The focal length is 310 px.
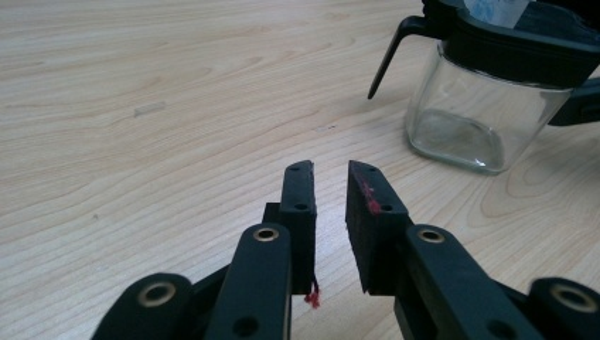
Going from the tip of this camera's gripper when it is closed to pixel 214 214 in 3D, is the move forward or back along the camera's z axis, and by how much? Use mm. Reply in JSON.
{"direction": "forward", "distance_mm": 48}

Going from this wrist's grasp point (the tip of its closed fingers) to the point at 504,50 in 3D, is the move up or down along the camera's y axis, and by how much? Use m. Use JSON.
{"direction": "up", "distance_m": 0.067}

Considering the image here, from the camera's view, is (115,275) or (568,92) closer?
(115,275)

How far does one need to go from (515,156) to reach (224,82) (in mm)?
218

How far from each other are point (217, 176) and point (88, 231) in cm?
6.8

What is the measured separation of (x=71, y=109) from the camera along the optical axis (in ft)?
0.684

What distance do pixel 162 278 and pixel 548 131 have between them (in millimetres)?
304

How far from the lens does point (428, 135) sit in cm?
19.6

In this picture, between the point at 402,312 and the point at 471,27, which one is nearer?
the point at 402,312

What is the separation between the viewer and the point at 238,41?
12.07 inches

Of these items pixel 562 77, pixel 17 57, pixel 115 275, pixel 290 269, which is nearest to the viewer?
pixel 290 269

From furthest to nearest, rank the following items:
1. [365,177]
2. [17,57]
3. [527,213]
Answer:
1. [17,57]
2. [527,213]
3. [365,177]

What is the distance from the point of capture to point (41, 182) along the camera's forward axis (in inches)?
6.49

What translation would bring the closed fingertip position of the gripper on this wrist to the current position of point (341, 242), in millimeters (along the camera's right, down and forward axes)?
(12, 30, 44)

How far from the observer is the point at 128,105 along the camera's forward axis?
0.218m

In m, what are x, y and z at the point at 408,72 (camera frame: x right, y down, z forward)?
(0.105, -0.094, 0.297)

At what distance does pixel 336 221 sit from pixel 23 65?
0.886 ft

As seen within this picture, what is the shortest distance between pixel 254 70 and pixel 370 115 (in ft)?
0.362

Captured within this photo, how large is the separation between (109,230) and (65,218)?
24 mm

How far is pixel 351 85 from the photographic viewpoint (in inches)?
10.58

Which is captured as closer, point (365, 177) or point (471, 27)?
point (365, 177)

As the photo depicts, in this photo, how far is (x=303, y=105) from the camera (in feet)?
0.789

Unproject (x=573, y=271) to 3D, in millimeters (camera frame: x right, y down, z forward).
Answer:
(142, 53, 159)

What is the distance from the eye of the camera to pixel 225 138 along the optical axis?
204 mm

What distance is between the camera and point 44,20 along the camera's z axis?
11.61 inches

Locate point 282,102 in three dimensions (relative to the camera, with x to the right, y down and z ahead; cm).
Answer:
(-1.4, -5.3, 24.0)

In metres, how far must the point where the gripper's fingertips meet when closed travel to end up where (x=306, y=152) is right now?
0.091
